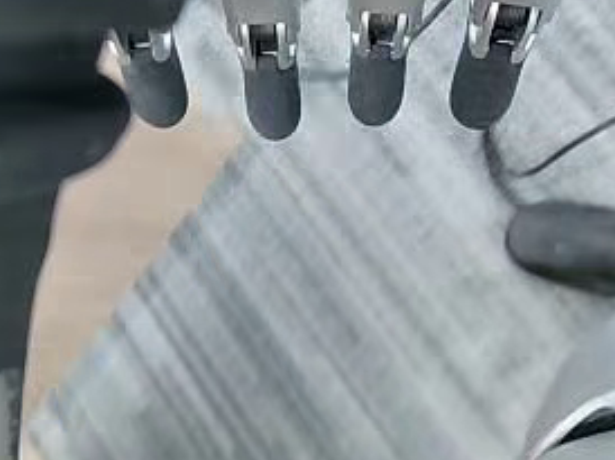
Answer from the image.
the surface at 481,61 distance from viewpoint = 17 cm
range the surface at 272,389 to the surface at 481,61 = 55 cm
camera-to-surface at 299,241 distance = 68 cm
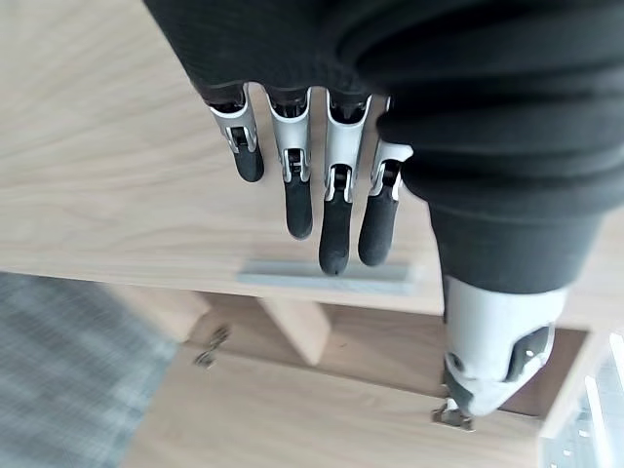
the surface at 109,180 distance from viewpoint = 26 cm
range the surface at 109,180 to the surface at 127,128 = 6 cm
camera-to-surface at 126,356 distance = 72 cm
